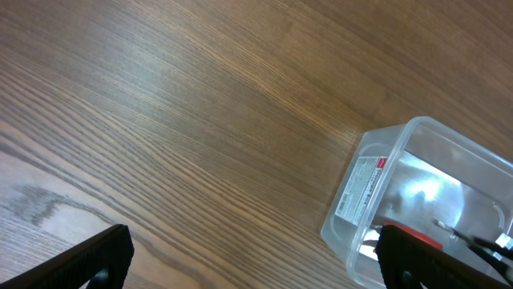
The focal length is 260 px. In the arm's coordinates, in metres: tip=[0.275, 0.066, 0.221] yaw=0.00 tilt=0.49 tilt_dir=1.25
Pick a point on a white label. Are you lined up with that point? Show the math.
White label: at (367, 168)
Spot straight below the gripper: (225, 172)
Error right in the image: about 0.161 m
Error up in the image: about 0.008 m
Image right, in the arm's axes = (cos(yaw), sin(yaw)) = (cos(0.00), sin(0.00)) = (1.000, 0.000)
Image up, in the arm's axes = (-sin(yaw), cos(yaw)) = (0.000, 1.000)
Move = error right * image right + error up * image up = 0.161 * (1.000, 0.000) + 0.008 * (0.000, 1.000) = (0.161, 0.008) m
Target = tip + move = (0.275, 0.066) + (0.161, 0.008) = (0.436, 0.074) m
Distance to move = sqrt(0.161^2 + 0.008^2) = 0.161 m
Lined up (within 0.02 m)? 0.161 >= 0.02, so no
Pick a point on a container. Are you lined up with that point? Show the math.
Container: at (422, 176)
Spot straight below the gripper: (225, 172)
Error right in the image: about 0.285 m
Error up in the image: about -0.008 m
Image right, in the arm's axes = (cos(yaw), sin(yaw)) = (cos(0.00), sin(0.00)) = (1.000, 0.000)
Image up, in the arm's axes = (-sin(yaw), cos(yaw)) = (0.000, 1.000)
Move = error right * image right + error up * image up = 0.285 * (1.000, 0.000) + (-0.008) * (0.000, 1.000) = (0.285, -0.008) m
Target = tip + move = (0.275, 0.066) + (0.285, -0.008) = (0.560, 0.058) m
Distance to move = sqrt(0.285^2 + (-0.008)^2) = 0.285 m
Lined up (within 0.02 m)? 0.285 >= 0.02, so no
